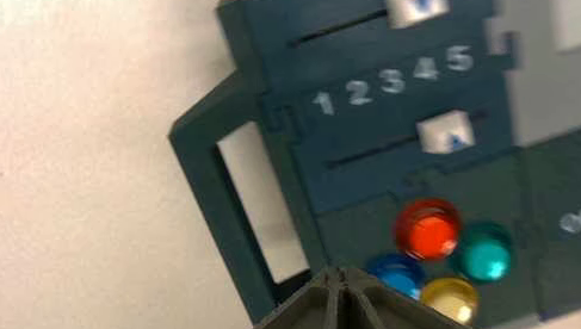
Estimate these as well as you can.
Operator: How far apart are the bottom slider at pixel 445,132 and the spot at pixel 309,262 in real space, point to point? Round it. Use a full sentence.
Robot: The straight-line distance between the bottom slider at pixel 445,132 and the spot at pixel 309,262 is 9 centimeters.
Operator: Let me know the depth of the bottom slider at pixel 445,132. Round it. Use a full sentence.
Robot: Measured from the camera, the bottom slider at pixel 445,132 is 23 centimeters away.
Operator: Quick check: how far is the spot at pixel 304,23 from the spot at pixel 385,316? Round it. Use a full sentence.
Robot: Measured in 3D, the distance from the spot at pixel 304,23 to the spot at pixel 385,316 is 13 centimeters.
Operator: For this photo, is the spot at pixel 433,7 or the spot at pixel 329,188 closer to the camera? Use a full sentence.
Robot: Between the spot at pixel 433,7 and the spot at pixel 329,188, the one that comes first in depth is the spot at pixel 433,7.
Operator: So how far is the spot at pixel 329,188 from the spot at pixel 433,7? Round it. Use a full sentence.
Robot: The distance of the spot at pixel 329,188 from the spot at pixel 433,7 is about 9 centimeters.
